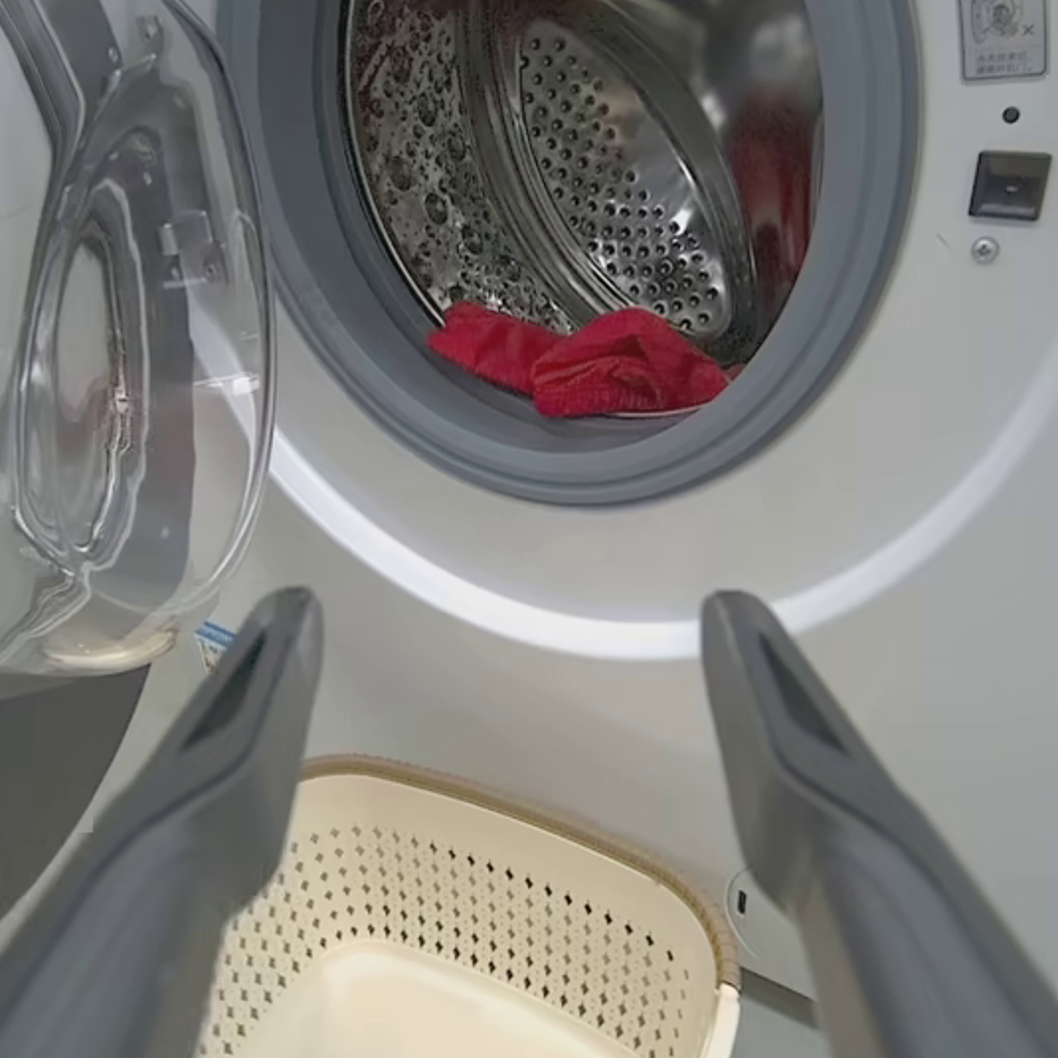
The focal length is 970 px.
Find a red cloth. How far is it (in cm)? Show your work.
Location: (625, 366)
Edges: (449, 360), (714, 363)
Apparent size = √((714 - 449)² + (363 - 360)²) = 265 px
Actual size ≈ 13.6 cm
Distance = focal length × actual size / apparent size = 970 × 13.6 / 265 = 49.8 cm
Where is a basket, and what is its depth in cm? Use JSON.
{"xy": [467, 1033], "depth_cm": 53.1}
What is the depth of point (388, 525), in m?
0.54
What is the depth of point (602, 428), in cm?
48.0
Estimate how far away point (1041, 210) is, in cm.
29.5
